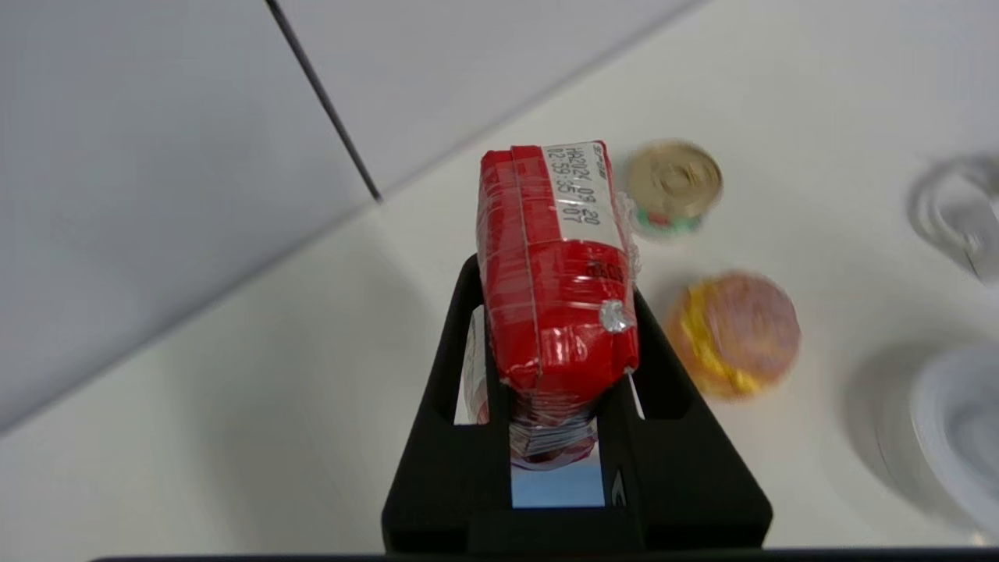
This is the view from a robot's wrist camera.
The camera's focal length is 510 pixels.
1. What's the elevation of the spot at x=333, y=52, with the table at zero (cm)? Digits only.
12.1
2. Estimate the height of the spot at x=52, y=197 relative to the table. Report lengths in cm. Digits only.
12.6
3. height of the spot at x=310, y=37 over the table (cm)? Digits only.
13.7
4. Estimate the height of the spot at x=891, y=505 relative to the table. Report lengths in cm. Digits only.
0.0
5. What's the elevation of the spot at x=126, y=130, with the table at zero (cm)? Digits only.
13.9
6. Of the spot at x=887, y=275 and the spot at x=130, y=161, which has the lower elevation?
spot at x=887, y=275
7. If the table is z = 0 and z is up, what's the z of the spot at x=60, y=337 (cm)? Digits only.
3.8
